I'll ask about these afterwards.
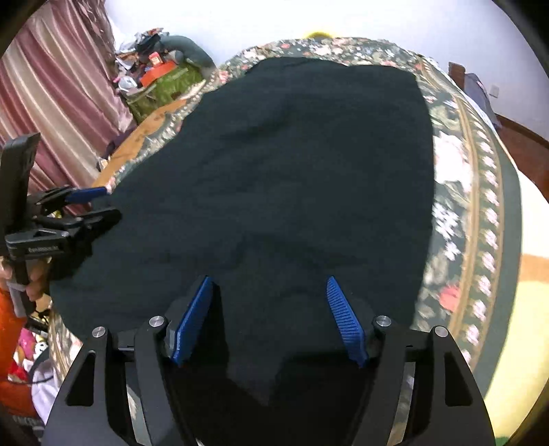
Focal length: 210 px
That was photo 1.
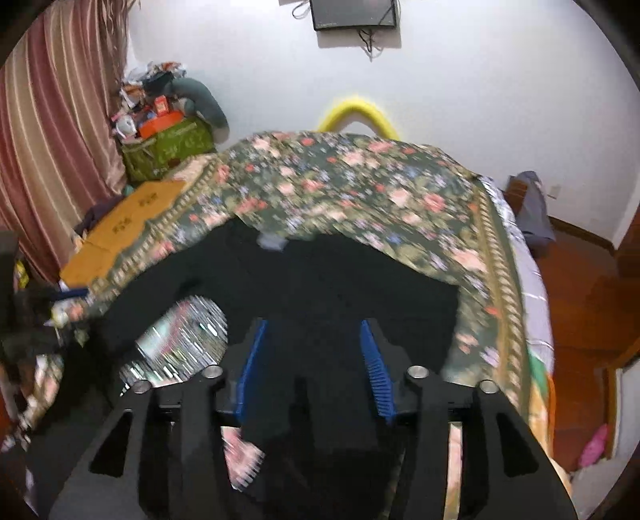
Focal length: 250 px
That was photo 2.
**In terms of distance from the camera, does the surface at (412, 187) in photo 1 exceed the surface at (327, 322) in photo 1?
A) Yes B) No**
A)

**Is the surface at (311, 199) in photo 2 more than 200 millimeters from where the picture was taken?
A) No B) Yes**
B)

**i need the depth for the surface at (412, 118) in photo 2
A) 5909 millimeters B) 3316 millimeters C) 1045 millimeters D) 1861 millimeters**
C)

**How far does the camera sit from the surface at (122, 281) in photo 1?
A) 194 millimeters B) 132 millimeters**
B)

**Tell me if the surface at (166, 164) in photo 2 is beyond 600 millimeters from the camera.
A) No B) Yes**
B)

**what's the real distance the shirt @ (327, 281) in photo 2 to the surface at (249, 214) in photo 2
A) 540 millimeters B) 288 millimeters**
B)

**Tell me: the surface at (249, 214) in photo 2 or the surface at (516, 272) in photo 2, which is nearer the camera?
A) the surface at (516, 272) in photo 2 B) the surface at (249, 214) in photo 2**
A)

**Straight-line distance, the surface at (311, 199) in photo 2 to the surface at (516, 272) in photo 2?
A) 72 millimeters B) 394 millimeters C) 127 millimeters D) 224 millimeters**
B)

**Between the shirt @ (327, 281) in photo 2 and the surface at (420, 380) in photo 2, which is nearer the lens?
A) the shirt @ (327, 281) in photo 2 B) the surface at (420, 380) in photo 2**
B)

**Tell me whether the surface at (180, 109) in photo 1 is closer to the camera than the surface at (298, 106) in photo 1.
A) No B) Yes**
A)

